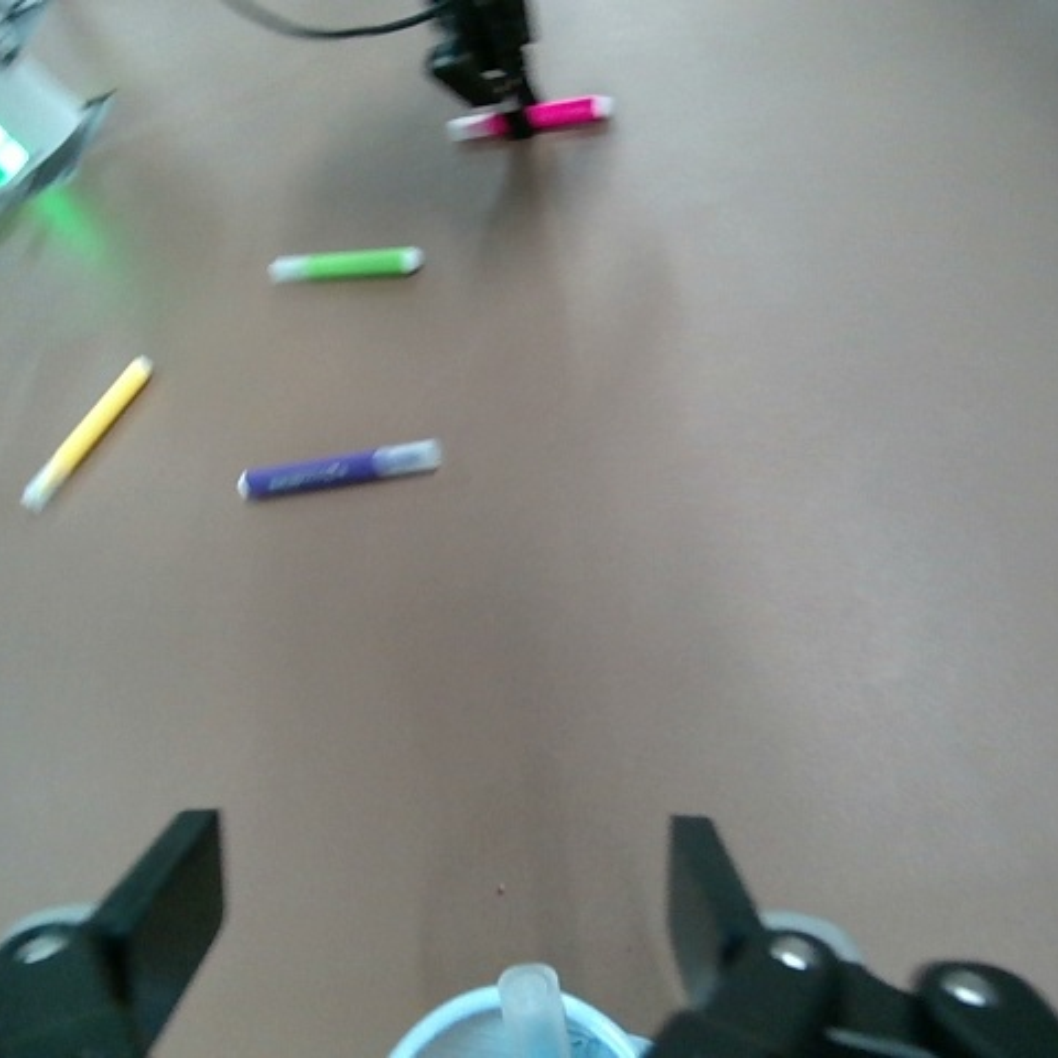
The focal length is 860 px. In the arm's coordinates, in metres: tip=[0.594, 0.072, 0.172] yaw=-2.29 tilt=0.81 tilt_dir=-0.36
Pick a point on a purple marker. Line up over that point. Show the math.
Purple marker: at (419, 457)
Going straight down, the gripper lands at: (656, 976)
Error right in the picture ≈ -0.100 m
Error up in the picture ≈ 0.269 m
Picture right, in the arm's axes = (cos(yaw), sin(yaw)) = (cos(-2.29), sin(-2.29)) = (-0.659, -0.752)
Picture up, in the arm's axes = (-sin(yaw), cos(yaw)) = (0.752, -0.659)
Move = error right × picture right + error up × picture up = -0.100 × (-0.659, -0.752) + 0.269 × (0.752, -0.659) = (0.268, -0.102) m
Target = tip + move = (0.594, 0.072) + (0.268, -0.102) = (0.862, -0.030) m
Length of the move = √(0.268² + (-0.102)²) = 0.287 m
Lined up already (within 0.02 m)? 0.287 ≥ 0.02, so no
